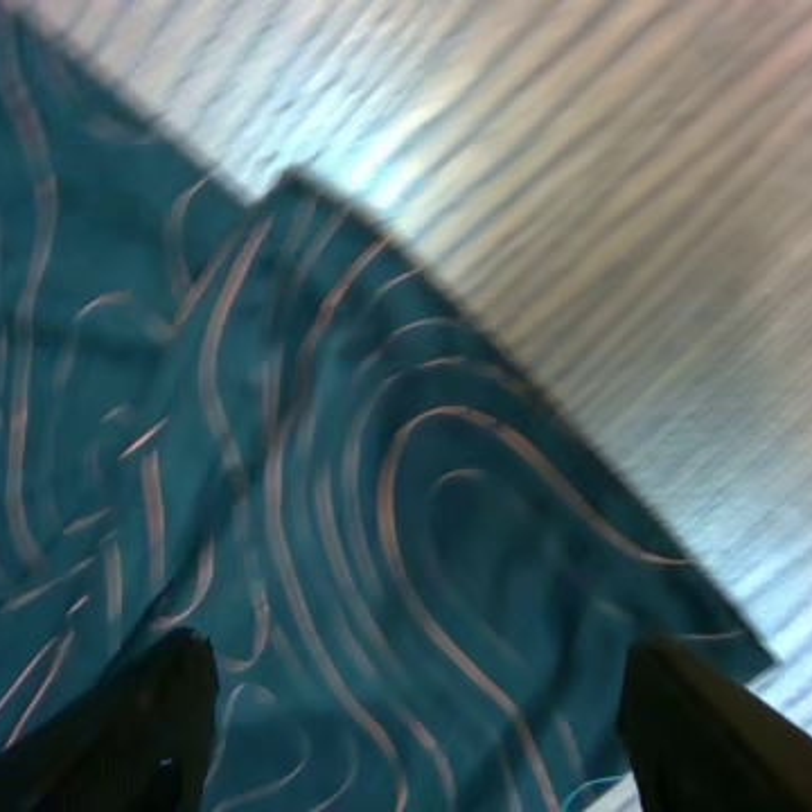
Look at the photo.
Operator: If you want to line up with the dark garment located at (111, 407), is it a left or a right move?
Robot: From what I can see, left.
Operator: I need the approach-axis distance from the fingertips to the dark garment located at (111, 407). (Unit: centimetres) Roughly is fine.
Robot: Close to 12 cm.
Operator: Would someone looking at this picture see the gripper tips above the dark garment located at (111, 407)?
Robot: No.
